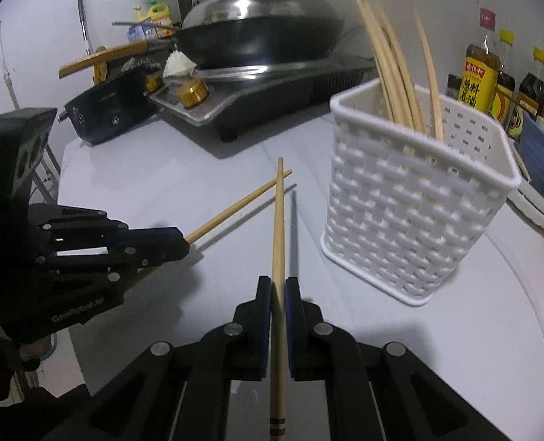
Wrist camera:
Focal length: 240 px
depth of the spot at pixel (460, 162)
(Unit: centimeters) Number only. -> 7.1
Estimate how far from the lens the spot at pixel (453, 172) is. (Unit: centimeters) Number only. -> 7.7
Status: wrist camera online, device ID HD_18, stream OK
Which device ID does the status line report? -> HD_18
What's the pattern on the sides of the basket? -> Rows of small holes, woven look
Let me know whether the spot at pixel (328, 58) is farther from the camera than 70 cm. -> no
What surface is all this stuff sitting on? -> A white tabletop
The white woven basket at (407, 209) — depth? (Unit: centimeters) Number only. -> 10.7
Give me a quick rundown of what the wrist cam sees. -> A black gripper is holding a thin wooden stick, and another stick lies in the middle of a white table. A white basket with more sticks in it stands on the right. Dark pans, a tray-like cooker and some bottles are at the back.
